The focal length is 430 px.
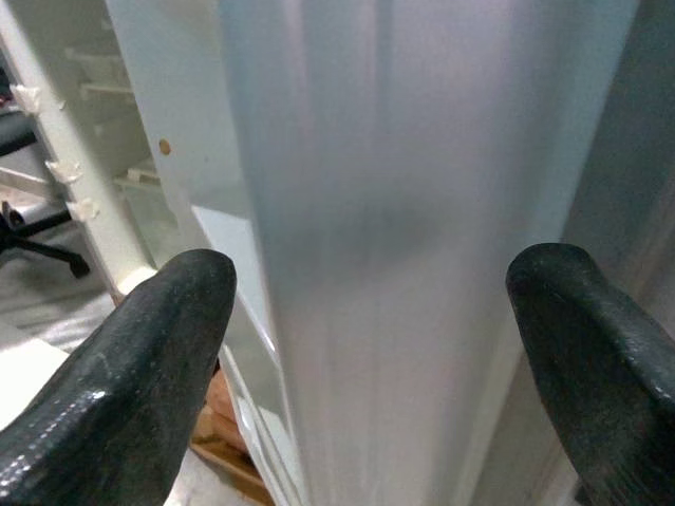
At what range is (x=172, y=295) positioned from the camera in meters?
0.073

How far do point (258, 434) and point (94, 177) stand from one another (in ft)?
1.750

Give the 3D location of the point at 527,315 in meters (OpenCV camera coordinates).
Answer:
(0.040, 0.013, 0.090)

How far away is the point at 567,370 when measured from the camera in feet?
0.249

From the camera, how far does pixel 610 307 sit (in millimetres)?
70

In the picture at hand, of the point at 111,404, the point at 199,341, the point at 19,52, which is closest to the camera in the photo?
the point at 111,404

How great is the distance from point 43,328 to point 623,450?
4.031 feet

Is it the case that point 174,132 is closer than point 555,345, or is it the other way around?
point 555,345

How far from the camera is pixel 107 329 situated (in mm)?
65

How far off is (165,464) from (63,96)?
782 mm

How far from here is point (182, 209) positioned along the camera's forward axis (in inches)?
17.52

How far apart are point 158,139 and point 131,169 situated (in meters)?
0.398

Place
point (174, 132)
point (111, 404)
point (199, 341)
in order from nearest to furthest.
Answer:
point (111, 404), point (199, 341), point (174, 132)

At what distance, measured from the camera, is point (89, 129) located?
28.41 inches

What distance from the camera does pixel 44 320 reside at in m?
1.041

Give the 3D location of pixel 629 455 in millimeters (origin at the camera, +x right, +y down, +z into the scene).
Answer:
(42, 29, 62)

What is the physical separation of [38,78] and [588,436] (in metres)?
0.802

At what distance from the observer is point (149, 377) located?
0.200 ft

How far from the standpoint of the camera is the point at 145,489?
0.209ft

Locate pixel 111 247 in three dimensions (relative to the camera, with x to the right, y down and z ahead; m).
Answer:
(-0.432, -0.011, 0.812)

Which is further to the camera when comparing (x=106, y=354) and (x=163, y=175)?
(x=163, y=175)

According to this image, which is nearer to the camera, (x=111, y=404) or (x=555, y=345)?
(x=111, y=404)

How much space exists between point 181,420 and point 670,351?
76mm
